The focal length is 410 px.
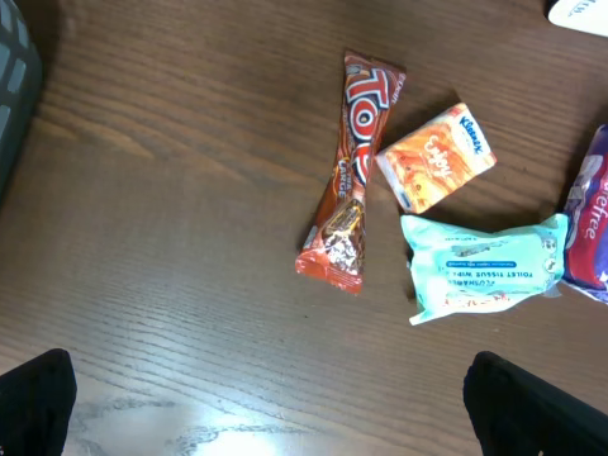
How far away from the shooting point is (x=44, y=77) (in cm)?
29.7

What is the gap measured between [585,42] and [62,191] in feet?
1.427

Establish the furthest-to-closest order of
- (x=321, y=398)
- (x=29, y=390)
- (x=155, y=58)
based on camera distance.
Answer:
(x=321, y=398)
(x=155, y=58)
(x=29, y=390)

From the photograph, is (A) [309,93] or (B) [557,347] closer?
(A) [309,93]

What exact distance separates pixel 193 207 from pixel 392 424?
0.236 metres

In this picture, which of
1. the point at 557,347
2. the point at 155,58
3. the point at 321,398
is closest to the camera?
the point at 155,58

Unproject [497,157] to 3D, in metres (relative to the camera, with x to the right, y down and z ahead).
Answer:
(0.154, -0.057, 0.345)

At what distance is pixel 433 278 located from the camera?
303 millimetres

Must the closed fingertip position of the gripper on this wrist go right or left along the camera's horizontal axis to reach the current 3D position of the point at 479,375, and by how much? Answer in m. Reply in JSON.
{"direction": "right", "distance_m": 0.048}

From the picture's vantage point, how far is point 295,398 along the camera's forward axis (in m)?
0.326

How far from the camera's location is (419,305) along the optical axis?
1.026ft

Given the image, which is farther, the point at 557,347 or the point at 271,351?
the point at 557,347

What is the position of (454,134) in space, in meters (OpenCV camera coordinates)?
(0.108, -0.067, 0.307)

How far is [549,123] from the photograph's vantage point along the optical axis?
35.0cm

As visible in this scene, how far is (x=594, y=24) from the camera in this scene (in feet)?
1.116

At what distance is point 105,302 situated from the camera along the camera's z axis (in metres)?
0.306

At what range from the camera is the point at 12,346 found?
0.974ft

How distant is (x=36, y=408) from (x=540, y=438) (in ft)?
0.319

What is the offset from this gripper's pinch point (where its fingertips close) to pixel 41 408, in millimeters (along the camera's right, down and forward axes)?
(-47, 5, -12)

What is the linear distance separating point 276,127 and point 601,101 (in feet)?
0.875

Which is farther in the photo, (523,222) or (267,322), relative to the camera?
(523,222)

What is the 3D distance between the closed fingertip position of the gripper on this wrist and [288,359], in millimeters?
241

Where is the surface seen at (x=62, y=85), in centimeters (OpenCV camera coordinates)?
(-18.6, -11.0, 29.9)

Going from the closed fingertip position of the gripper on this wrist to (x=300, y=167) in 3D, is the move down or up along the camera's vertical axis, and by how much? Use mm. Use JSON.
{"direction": "up", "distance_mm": 81}

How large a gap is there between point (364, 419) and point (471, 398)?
263 millimetres

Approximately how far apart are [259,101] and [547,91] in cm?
23.5

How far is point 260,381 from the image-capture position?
0.322 m
